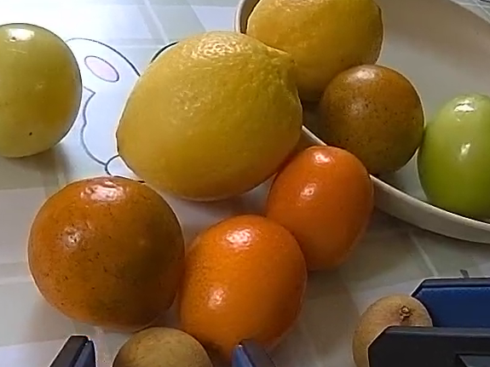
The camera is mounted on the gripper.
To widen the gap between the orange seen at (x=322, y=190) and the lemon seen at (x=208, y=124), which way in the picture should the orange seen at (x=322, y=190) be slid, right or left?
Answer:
right
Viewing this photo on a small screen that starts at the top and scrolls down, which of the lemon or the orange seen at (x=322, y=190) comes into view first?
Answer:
the lemon
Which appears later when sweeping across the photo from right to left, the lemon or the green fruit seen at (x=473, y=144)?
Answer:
the lemon
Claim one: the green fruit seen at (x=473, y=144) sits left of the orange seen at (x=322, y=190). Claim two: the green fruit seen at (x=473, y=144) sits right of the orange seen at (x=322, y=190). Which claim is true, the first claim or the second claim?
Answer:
the second claim
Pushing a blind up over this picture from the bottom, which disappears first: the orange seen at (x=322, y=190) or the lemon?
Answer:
the orange
